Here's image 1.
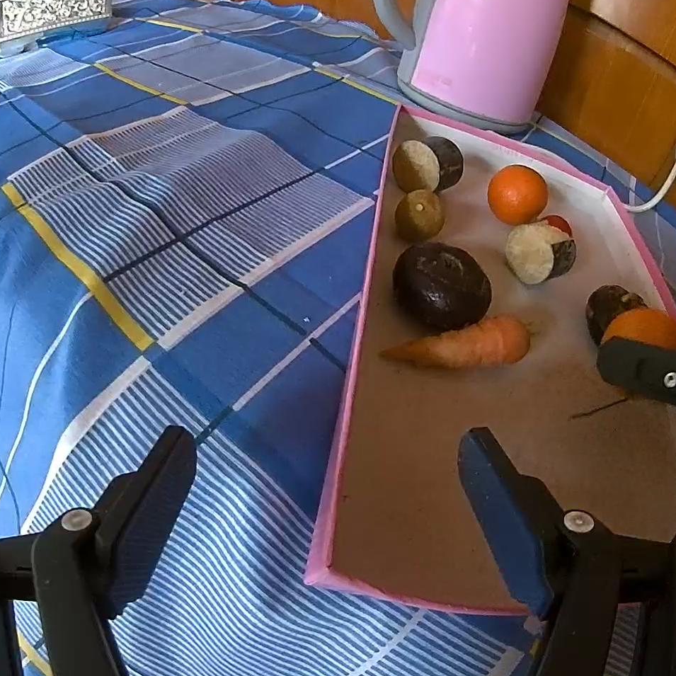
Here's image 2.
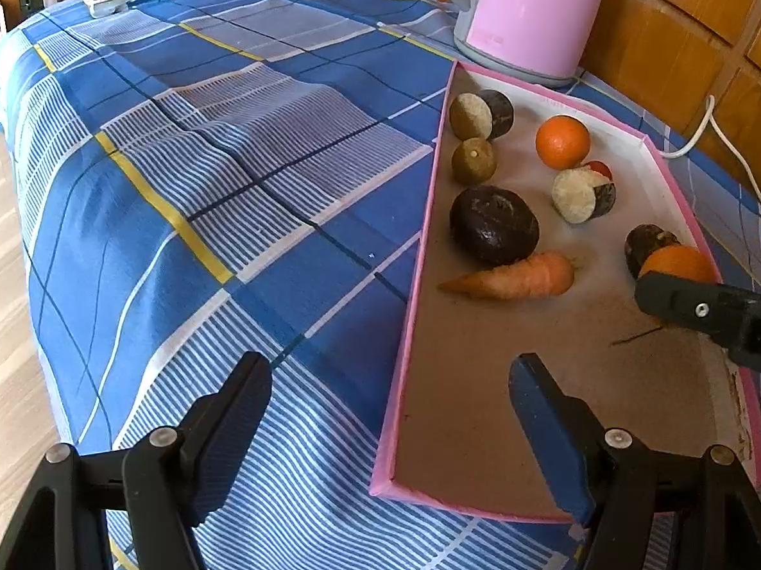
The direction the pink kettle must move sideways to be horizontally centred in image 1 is left.
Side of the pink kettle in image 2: right.
